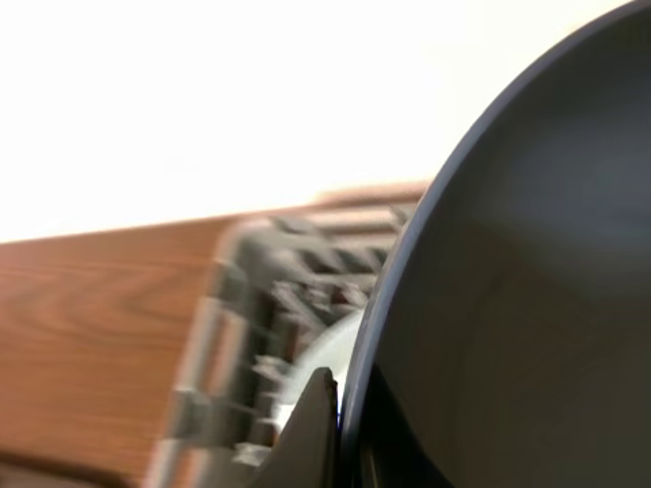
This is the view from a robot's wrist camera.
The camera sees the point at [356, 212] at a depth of 31.3 centimeters.
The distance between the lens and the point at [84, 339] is 49.6 centimeters.
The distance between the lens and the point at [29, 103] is 39.0 centimeters.
